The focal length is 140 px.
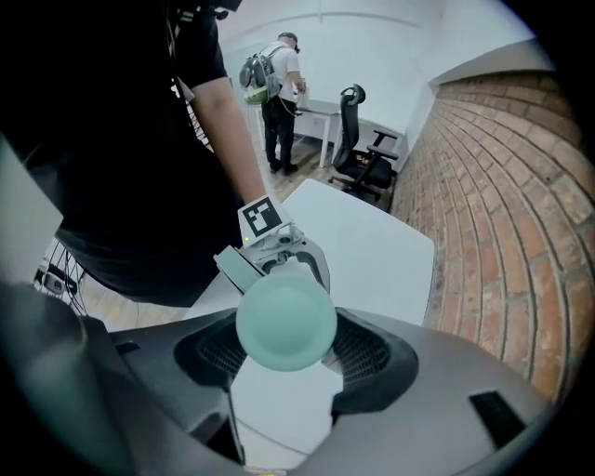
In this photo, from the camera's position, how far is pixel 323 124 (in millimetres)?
1946

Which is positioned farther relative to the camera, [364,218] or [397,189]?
[397,189]

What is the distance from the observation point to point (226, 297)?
0.354 m

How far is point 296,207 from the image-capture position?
50.9cm

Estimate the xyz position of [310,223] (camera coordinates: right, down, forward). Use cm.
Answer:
(5.5, -6.3, 47.4)

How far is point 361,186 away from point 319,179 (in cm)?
56.1

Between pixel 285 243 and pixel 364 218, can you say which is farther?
pixel 364 218

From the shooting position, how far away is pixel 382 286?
0.361 m

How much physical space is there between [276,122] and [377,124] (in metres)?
1.139

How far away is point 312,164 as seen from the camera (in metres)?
1.969

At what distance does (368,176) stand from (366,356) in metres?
1.401

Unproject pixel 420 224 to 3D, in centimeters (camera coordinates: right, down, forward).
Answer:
(67.6, -9.4, 59.7)

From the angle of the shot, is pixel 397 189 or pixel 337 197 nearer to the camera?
pixel 337 197

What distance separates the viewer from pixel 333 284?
37.2 cm

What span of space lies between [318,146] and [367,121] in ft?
3.867

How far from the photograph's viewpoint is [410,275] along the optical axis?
1.212ft

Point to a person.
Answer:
(286, 63)

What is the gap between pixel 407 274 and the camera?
0.371 meters
